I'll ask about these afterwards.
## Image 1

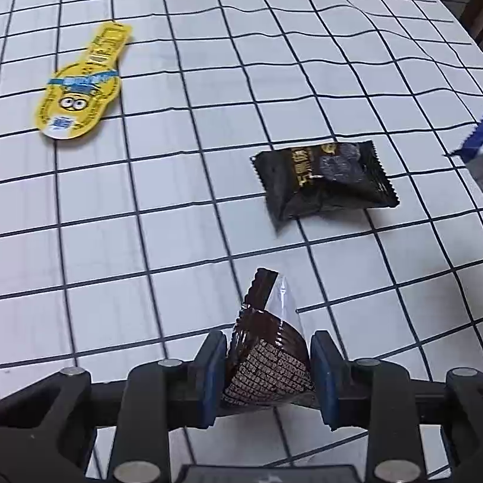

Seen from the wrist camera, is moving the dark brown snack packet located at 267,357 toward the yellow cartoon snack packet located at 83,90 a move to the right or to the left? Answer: left
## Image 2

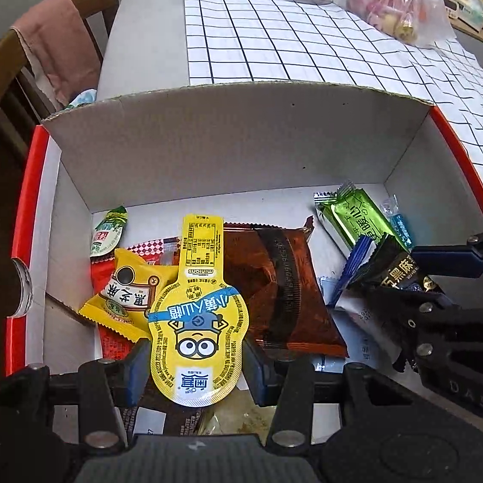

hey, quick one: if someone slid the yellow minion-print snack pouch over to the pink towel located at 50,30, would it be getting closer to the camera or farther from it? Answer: farther
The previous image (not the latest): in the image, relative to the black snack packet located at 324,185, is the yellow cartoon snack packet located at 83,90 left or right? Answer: left
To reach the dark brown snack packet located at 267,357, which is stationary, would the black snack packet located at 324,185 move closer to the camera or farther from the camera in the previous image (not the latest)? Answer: closer
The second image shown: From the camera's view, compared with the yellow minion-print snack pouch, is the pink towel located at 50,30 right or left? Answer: left
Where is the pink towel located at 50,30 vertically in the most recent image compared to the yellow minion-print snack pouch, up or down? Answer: up
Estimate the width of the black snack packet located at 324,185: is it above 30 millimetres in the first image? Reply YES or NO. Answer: YES
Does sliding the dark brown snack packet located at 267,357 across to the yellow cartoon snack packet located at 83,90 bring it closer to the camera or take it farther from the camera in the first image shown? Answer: farther
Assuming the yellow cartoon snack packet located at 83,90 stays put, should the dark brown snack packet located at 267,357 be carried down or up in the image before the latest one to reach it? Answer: up
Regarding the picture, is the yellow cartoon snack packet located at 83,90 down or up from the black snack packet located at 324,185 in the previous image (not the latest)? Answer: up
